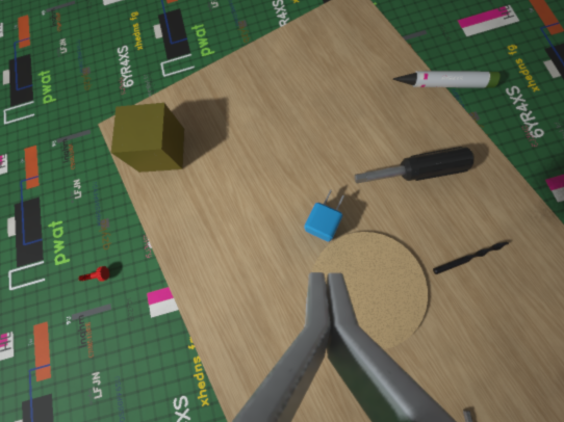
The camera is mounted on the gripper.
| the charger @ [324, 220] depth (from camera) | 26.2 cm |
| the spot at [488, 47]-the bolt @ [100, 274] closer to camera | the bolt @ [100, 274] |
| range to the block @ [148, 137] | 27.1 cm |
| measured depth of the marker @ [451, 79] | 30.1 cm |
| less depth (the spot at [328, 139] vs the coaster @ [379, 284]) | the coaster @ [379, 284] |
